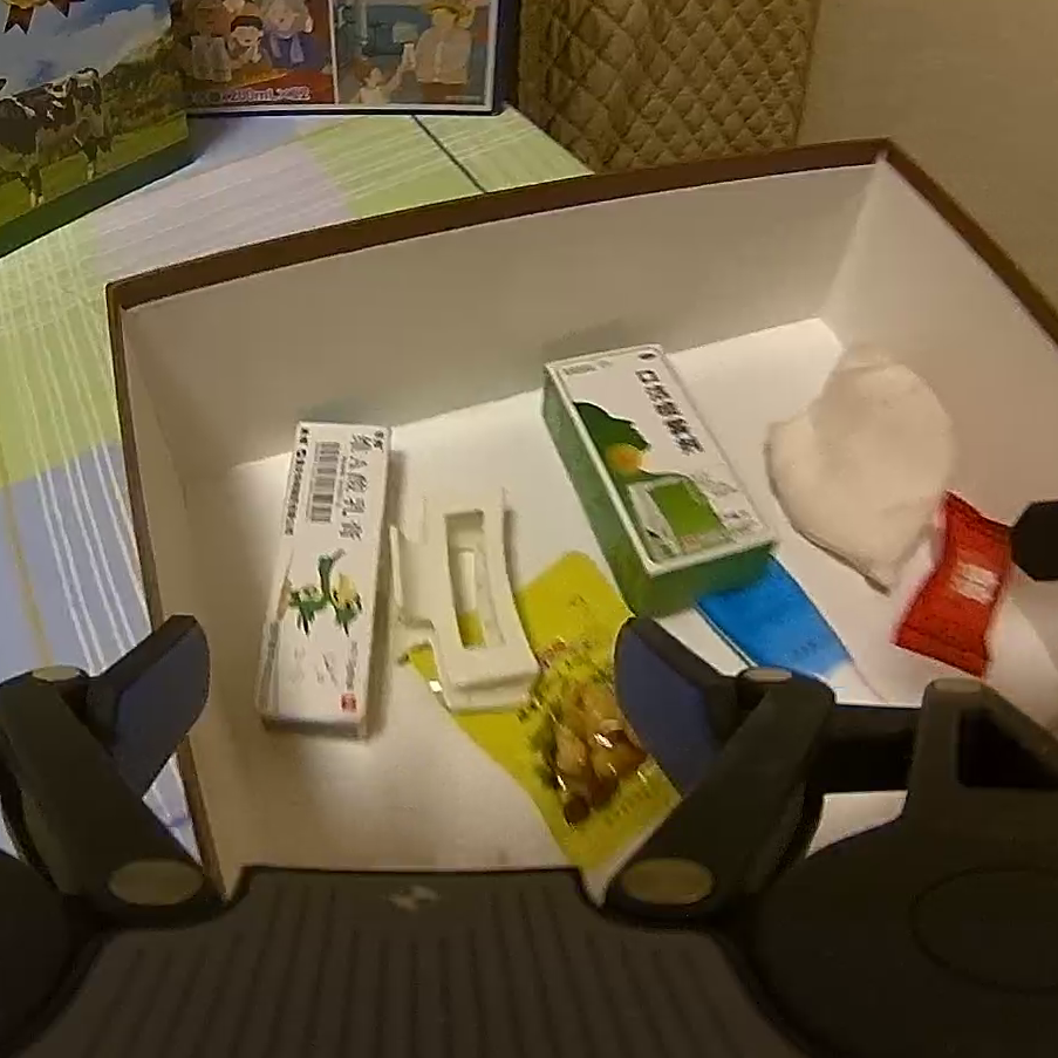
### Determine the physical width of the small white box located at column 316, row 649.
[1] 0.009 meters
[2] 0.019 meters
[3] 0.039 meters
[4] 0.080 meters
3

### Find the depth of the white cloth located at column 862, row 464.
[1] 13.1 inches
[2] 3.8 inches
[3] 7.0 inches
1

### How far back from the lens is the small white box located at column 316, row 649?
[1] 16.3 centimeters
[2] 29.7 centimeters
2

